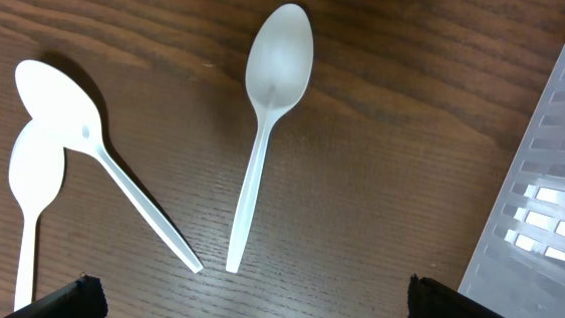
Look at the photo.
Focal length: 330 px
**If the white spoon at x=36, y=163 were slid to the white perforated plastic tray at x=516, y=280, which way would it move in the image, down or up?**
down

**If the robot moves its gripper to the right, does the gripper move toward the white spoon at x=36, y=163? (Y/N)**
N

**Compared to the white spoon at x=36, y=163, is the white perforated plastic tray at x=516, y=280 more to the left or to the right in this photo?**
right

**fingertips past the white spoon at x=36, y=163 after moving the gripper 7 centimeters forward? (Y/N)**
N

